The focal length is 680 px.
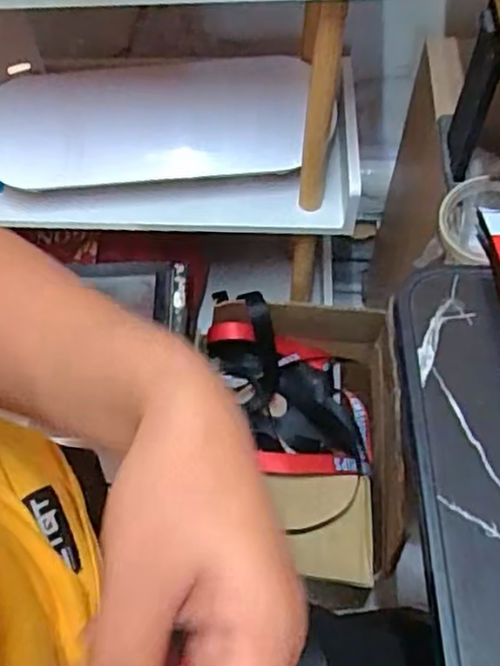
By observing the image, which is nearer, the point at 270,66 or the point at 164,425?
the point at 164,425

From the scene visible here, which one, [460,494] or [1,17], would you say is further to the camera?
[1,17]

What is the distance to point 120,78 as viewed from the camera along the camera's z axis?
2.705ft

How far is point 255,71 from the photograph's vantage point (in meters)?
0.80

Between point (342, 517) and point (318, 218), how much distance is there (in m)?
0.36

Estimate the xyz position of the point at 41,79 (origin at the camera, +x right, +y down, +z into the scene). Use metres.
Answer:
(-0.273, -0.331, 0.833)

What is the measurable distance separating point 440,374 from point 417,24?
2.342 ft

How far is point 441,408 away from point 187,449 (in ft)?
0.66

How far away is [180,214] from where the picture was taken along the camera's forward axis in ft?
2.71

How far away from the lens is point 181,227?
2.672ft

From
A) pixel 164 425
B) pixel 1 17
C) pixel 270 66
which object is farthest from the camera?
pixel 1 17

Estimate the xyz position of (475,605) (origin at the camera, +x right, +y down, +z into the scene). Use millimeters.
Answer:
(101, 123, 343)

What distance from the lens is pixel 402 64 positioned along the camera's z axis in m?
0.99

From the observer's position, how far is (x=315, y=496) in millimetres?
871

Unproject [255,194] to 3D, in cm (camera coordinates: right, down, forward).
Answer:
(0.5, -17.2, 82.9)

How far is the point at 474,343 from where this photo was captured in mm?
413

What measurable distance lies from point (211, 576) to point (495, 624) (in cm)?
18.5

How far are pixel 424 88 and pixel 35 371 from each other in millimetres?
771

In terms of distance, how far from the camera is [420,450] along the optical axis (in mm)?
382

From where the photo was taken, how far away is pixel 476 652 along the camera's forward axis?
1.089ft

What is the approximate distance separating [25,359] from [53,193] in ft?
1.88

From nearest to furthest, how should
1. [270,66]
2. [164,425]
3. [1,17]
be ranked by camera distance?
1. [164,425]
2. [270,66]
3. [1,17]
